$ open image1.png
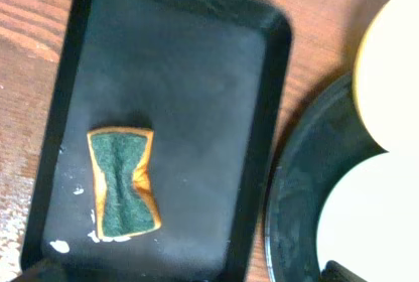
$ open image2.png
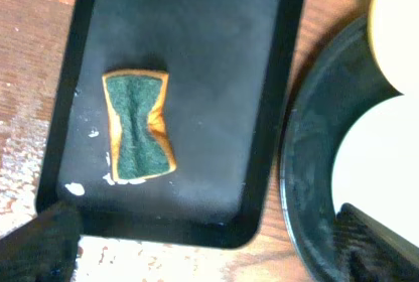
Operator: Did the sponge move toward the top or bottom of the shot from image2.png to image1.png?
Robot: bottom
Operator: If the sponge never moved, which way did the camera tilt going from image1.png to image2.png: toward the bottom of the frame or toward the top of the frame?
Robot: toward the bottom of the frame
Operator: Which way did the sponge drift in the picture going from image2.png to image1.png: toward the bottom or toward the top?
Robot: toward the bottom
